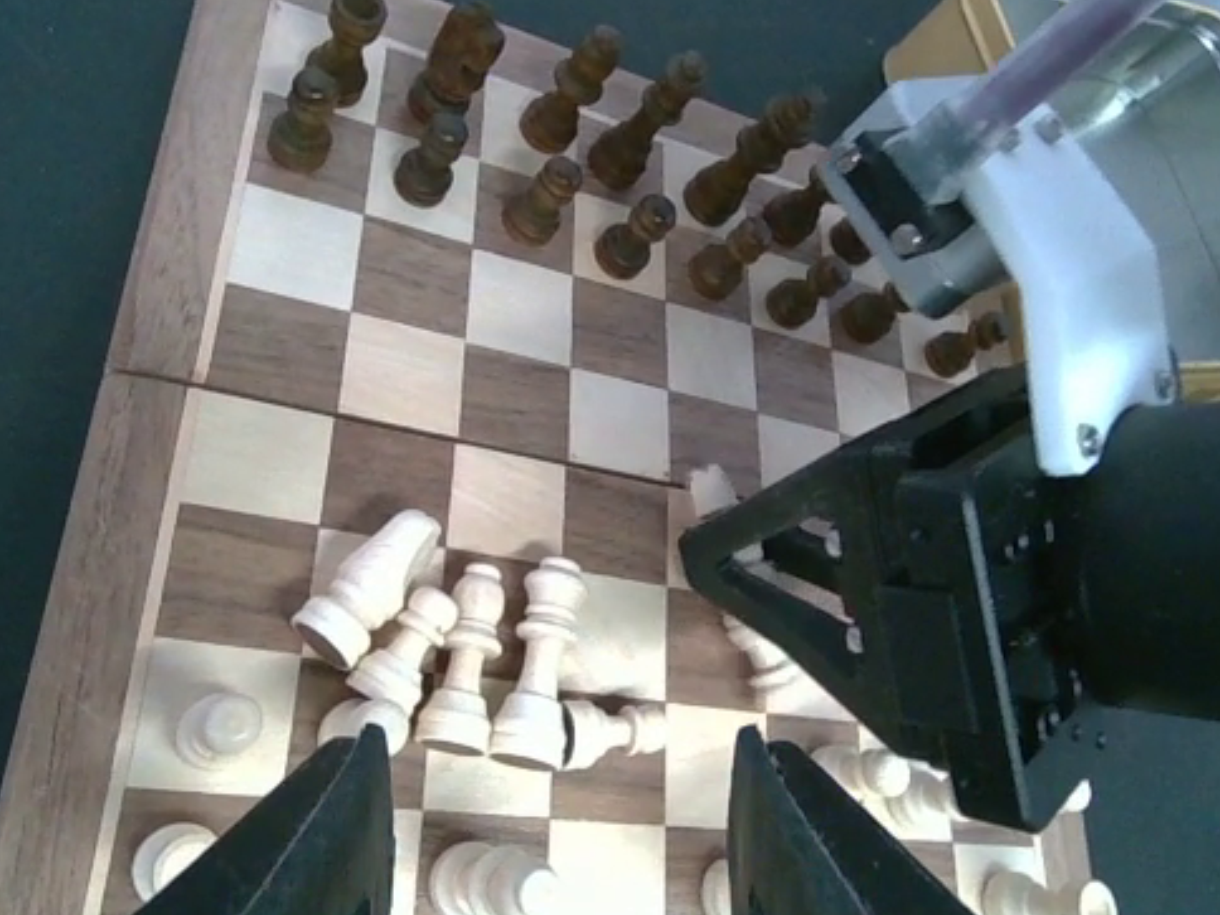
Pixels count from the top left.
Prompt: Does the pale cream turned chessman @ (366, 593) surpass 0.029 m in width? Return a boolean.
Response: False

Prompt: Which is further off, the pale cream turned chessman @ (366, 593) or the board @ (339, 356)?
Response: The board.

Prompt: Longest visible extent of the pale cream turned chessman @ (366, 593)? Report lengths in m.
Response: 0.038 m.

